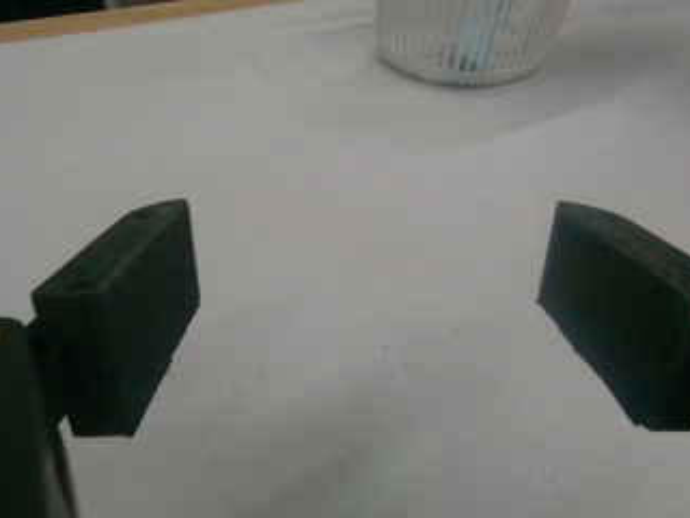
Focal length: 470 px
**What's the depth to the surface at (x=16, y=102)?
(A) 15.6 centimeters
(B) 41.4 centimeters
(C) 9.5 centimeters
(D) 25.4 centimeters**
(D)

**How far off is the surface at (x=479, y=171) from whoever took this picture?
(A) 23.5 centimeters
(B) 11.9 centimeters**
(A)

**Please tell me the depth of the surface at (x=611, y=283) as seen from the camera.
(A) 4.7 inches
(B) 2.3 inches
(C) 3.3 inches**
(C)

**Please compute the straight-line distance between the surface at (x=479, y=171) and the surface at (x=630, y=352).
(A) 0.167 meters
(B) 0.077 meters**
(A)

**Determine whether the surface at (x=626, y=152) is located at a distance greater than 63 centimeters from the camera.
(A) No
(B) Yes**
(A)

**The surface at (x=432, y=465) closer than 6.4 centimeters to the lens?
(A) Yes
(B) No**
(B)

